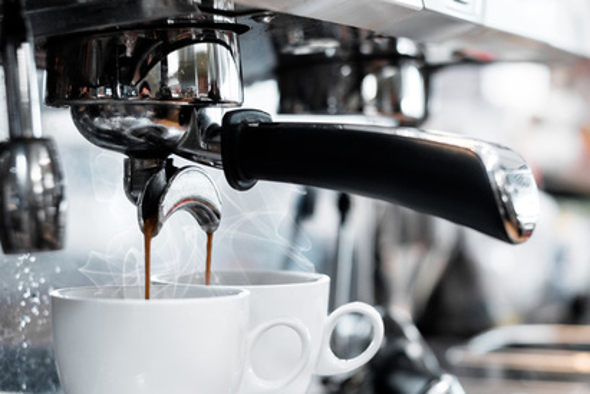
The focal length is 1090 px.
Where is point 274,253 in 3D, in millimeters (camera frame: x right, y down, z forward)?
(-15, 43, 825)

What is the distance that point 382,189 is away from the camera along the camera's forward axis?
49 cm

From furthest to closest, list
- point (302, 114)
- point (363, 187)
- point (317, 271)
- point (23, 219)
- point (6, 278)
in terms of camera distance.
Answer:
1. point (317, 271)
2. point (302, 114)
3. point (6, 278)
4. point (363, 187)
5. point (23, 219)

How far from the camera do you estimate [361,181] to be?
1.62ft

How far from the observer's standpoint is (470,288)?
1.33m

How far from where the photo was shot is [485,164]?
450 millimetres

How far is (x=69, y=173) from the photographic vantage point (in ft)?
2.22

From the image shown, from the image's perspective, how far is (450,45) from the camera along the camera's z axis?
2.16ft

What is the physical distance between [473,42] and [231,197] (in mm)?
197

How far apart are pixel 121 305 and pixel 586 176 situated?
1948mm

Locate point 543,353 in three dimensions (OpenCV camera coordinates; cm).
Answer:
(24, 15, 103)

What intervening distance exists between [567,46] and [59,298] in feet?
1.40

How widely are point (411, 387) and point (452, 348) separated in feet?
1.14

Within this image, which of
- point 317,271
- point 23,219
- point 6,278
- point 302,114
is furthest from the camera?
point 317,271

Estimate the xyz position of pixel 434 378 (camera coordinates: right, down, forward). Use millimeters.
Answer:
(93, 121, 719)

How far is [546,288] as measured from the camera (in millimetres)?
1611

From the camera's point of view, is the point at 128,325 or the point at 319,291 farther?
the point at 319,291

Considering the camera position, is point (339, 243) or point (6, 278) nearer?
point (6, 278)

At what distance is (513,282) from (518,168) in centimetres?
104

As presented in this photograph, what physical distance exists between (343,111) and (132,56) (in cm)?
27

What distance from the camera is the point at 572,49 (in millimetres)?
757

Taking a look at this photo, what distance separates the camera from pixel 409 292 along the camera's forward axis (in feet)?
4.89

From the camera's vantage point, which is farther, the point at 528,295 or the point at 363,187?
the point at 528,295
